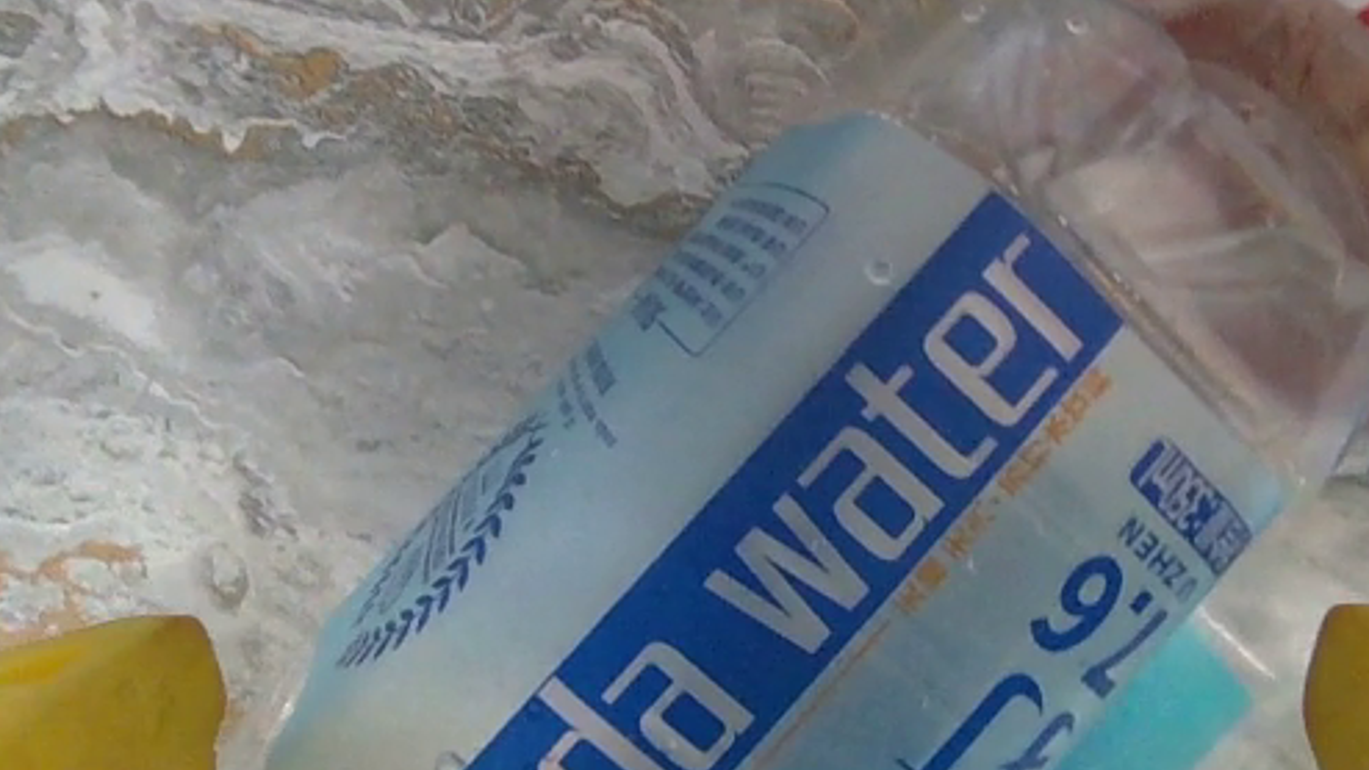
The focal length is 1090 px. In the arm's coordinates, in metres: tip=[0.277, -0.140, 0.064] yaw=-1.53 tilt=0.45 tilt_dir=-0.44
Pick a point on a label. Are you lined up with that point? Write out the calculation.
Label: at (965, 580)
Spot straight below the gripper: (674, 518)
Error right in the image ≈ 0.014 m
Error up in the image ≈ 0.009 m (measured parallel to the ground, though from here the point appears below the landing spot)
Image right, in the arm's axes = (cos(yaw), sin(yaw)) = (cos(-1.53), sin(-1.53)) = (0.041, -0.999)
Image up, in the arm's axes = (-sin(yaw), cos(yaw)) = (0.999, 0.041)
Move = error right × image right + error up × image up = 0.014 × (0.041, -0.999) + 0.009 × (0.999, 0.041) = (0.010, -0.014) m
Goal = tip + move = (0.277, -0.140) + (0.010, -0.014) = (0.287, -0.154) m
Length of the move = √(0.010² + (-0.014)²) = 0.017 m
Lined up (within 0.02 m)? 0.017 < 0.02, so yes
